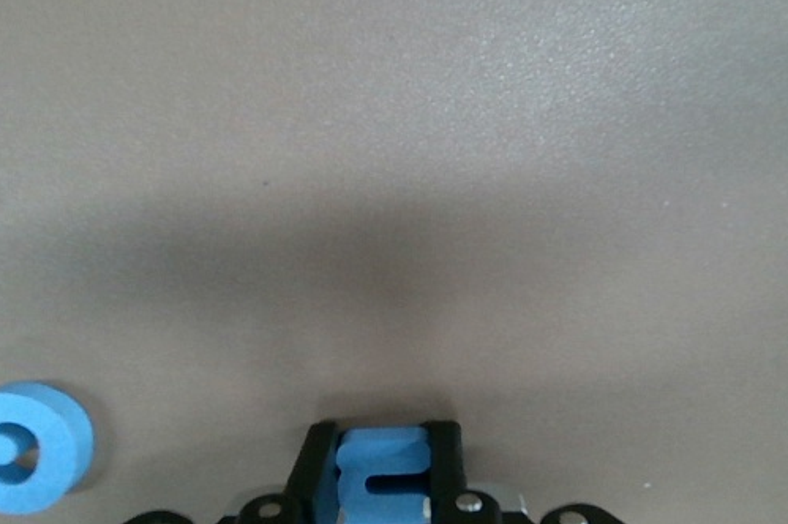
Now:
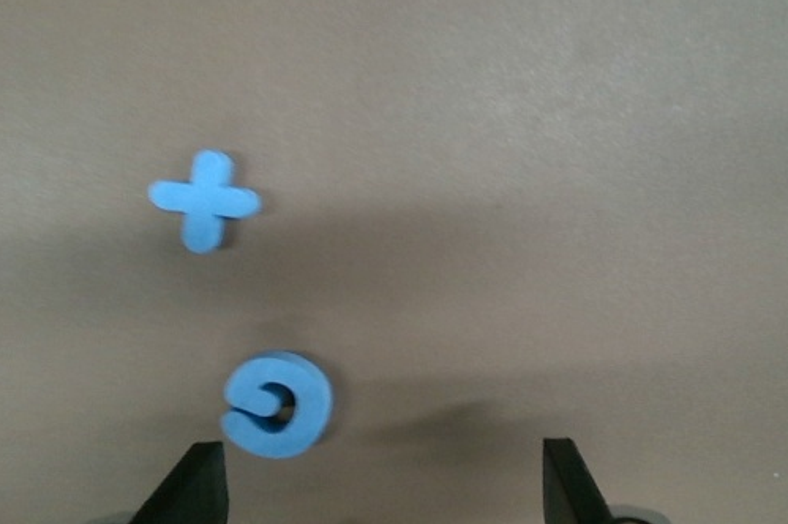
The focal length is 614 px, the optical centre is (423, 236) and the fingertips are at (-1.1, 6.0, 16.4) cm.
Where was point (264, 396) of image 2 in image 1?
out of view
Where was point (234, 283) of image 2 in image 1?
out of view
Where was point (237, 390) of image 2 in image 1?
out of view
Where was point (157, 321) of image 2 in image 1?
out of view
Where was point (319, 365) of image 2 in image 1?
[74, 395]
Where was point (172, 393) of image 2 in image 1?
out of view
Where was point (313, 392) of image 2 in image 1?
[57, 431]
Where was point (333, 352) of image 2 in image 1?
[91, 378]
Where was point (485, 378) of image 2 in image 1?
[287, 395]
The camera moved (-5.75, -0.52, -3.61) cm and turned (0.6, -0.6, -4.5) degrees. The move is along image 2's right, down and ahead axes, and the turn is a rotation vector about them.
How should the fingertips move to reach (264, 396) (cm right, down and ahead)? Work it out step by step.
Same point in image 1: out of view, so can't triangulate
Depth ≈ 18.5 cm
Right of the camera = (x - centre x) * depth / focal length = (264 - 423) * 18.5 / 614 = -4.8 cm
Down from the camera = (y - centre y) * depth / focal length = (396 - 236) * 18.5 / 614 = 4.8 cm
From the fingertips = (right, down, depth) - fingertips = (-4.8, 4.8, 18.5) - (-1.1, 6.0, 16.4) = (-3.7, -1.2, 2.1) cm
Would the fingertips close on that exact spot? no
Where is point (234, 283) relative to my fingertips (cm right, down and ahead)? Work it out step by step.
Same point in image 1: out of view, so can't triangulate
Depth ≈ 18.8 cm
Right of the camera = (x - centre x) * depth / focal length = (234 - 423) * 18.8 / 614 = -5.8 cm
Down from the camera = (y - centre y) * depth / focal length = (283 - 236) * 18.8 / 614 = 1.4 cm
From the fingertips = (right, down, depth) - fingertips = (-5.8, 1.4, 18.8) - (-1.1, 6.0, 16.4) = (-4.7, -4.6, 2.4) cm
Would the fingertips close on that exact spot? no
